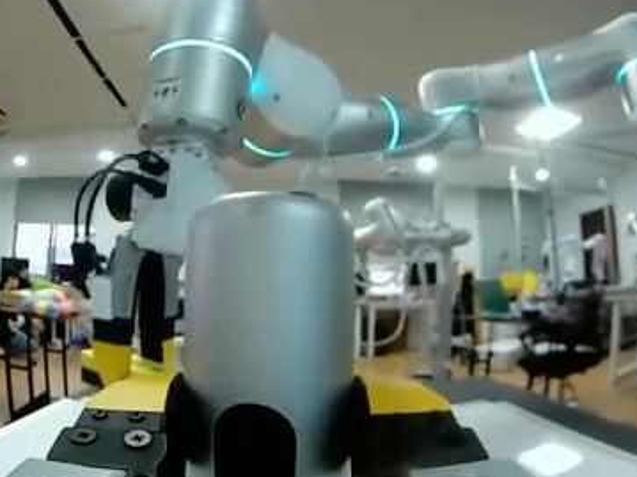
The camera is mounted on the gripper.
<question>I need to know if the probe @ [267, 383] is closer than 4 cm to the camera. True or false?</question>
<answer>false</answer>
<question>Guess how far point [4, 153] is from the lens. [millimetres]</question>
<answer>I'd say 3514 mm.</answer>
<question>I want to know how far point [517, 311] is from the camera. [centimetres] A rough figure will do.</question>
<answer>About 199 cm.</answer>
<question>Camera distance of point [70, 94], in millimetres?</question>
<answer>Depth: 2751 mm.</answer>
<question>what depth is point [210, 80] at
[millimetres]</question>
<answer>About 275 mm from the camera.</answer>
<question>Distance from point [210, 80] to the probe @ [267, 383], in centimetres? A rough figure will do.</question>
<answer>Roughly 26 cm.</answer>
